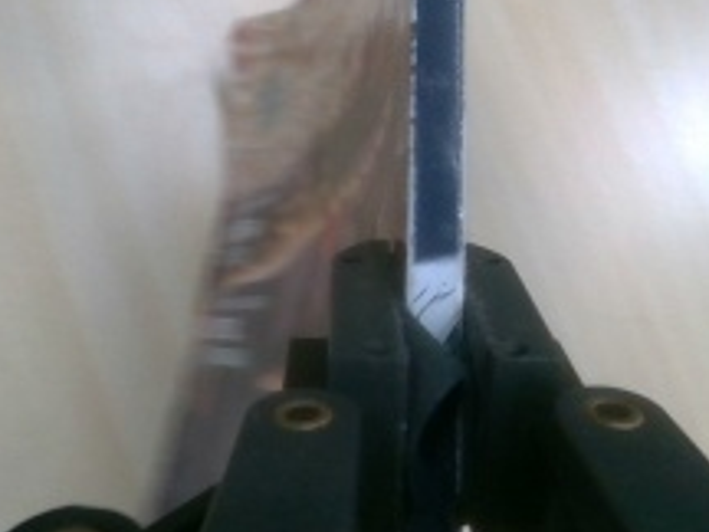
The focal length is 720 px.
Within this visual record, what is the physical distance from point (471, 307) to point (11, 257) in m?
0.20

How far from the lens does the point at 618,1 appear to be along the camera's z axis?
36.3 cm

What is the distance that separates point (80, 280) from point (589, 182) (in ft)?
0.75

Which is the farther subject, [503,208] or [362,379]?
[503,208]

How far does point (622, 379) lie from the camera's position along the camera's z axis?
0.32m

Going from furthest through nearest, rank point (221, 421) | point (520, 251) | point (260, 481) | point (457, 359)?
point (520, 251) → point (221, 421) → point (457, 359) → point (260, 481)

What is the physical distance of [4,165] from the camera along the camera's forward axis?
24.5 cm

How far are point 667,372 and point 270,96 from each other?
0.711 feet

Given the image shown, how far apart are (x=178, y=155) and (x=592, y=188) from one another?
190 mm

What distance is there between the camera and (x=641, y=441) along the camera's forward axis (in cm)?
6.7

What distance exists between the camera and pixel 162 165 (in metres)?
0.26

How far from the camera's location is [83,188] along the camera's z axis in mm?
252

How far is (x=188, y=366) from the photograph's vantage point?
0.25 meters

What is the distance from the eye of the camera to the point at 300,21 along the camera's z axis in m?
0.29

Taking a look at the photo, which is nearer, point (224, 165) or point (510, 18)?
point (224, 165)

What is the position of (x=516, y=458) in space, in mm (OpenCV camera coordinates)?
(17, 21, 77)

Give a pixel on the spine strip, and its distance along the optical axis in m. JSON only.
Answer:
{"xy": [434, 297], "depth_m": 0.085}

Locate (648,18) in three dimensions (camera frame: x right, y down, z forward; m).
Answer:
(0.152, -0.129, 0.368)

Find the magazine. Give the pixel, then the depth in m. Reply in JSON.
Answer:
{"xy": [434, 54], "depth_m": 0.086}
